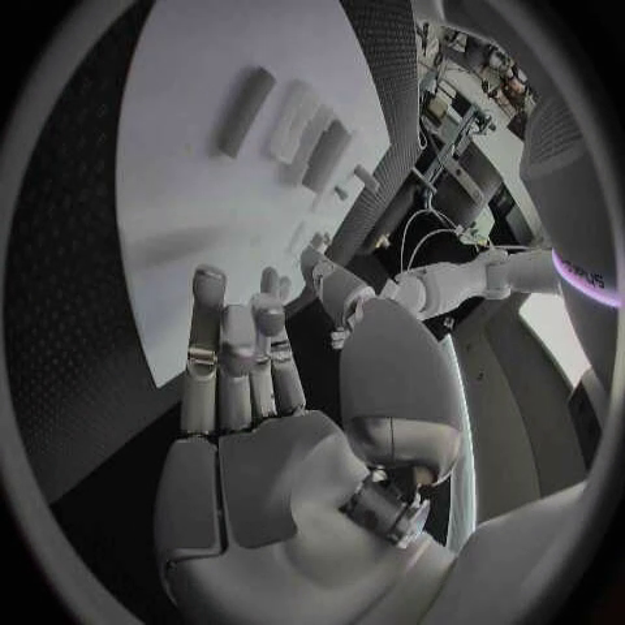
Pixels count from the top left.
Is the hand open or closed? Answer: Open, with the fingers extended.
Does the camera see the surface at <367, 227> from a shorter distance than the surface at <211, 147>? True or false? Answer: False.
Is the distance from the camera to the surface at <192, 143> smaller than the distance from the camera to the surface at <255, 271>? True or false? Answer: True.
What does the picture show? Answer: A fisheye view of a robotic hand held open near a pale surface with several grey and white objects on it.
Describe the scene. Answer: A grey and white robotic hand with jointed fingers reaches toward a pale surface holding several grey and white block-like objects. Dark textured material surrounds the pale surface. On the right are another robotic arm, a body part with a purple glowing band, and a cluttered area with cables and equipment.
